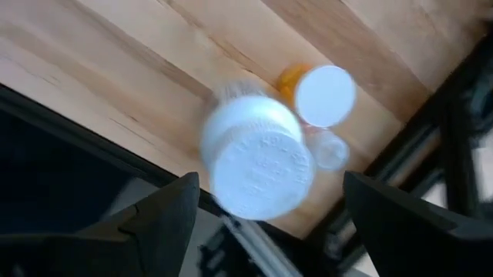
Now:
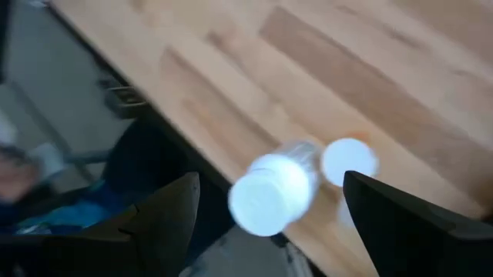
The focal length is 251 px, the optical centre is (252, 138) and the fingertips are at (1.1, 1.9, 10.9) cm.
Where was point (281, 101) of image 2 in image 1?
[201, 25]
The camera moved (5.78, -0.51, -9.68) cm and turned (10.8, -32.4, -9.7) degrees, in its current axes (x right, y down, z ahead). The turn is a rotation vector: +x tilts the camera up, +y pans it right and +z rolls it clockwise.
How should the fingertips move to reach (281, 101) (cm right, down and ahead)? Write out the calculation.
Match in image 1: (201, 25)
Lens distortion: small
Without the rotation = (201, 25) rotated by (-10.8, 32.4, 9.7) degrees = (363, 79)
Parallax in x = 363 - 281 = 82 px
Pixels from centre = 363 - 252 = 111 px
Depth = (focal length · move right - pixels from centre · move ahead) / parallax = (251 · 5.78 - 111 · (-9.68)) / 82 = (1450.78 - (-1074.48)) / 82 = 2525.26 / 82 = 30.8 cm
Right of the camera = (x - centre x) · depth / focal length = (281 - 252) · 30.8 / 251 = 3.6 cm
Down from the camera = (y - centre y) · depth / focal length = (101 - 138) · 30.8 / 251 = -4.5 cm
From the fingertips = (right, down, depth) - fingertips = (3.6, -4.5, 30.8) - (1.1, 1.9, 10.9) = (2.5, -6.4, 19.9) cm
Is that point where the fingertips would close? no
